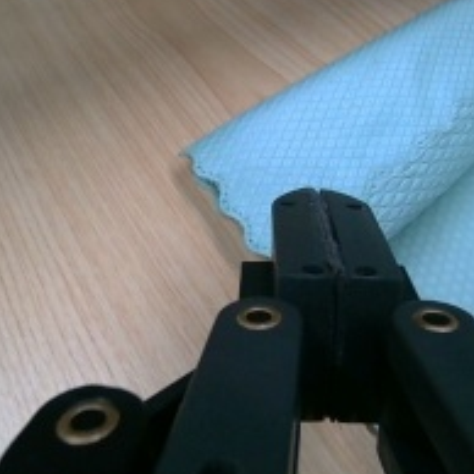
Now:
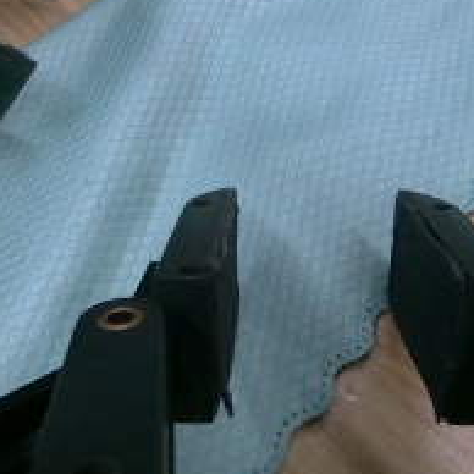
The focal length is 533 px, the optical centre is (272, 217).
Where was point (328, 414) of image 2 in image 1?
out of view
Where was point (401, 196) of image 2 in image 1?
on the gripper
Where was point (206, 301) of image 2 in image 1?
on the gripper
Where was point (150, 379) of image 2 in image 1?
on the gripper
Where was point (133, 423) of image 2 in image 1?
on the gripper
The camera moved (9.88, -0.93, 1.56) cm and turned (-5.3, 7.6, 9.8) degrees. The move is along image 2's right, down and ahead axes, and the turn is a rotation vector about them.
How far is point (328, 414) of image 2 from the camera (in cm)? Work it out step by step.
In image 1: out of view, so can't triangulate
Depth ≈ 10.0 cm
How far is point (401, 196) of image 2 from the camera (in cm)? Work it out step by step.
In image 1: it moves with the camera, so can't triangulate
Depth ≈ 9.1 cm
